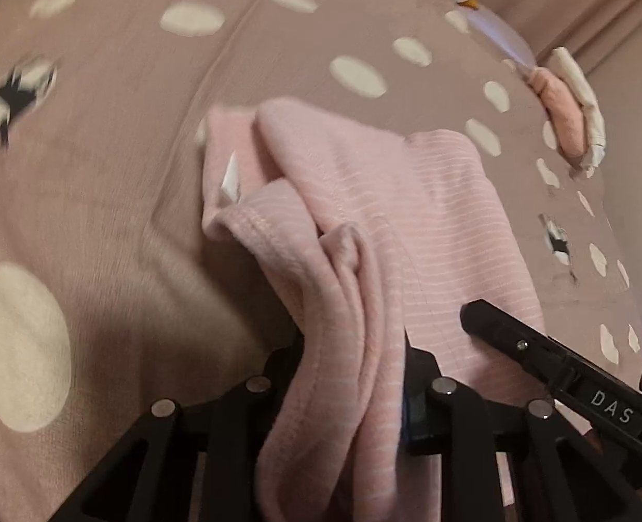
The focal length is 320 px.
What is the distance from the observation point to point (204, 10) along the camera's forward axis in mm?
251

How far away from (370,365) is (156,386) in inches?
3.61

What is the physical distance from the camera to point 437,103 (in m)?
0.365

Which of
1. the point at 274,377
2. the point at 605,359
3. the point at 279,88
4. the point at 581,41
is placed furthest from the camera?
the point at 581,41

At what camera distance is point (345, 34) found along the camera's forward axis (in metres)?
0.348

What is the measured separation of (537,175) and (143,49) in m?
0.560

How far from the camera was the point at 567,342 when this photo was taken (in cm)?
26.1

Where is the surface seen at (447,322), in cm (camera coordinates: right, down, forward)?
(6.4, 3.3, 15.4)

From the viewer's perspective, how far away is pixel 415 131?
0.986ft

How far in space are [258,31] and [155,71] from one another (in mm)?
139

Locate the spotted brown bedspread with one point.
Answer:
[94, 112]

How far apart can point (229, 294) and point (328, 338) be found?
3.08 inches

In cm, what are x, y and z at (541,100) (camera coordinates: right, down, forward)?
(48.3, -35.7, 51.9)

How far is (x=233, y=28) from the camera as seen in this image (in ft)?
0.832

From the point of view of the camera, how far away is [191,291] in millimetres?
140

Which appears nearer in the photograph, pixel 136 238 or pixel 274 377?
pixel 274 377

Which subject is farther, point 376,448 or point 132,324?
point 132,324

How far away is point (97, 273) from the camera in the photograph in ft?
0.397
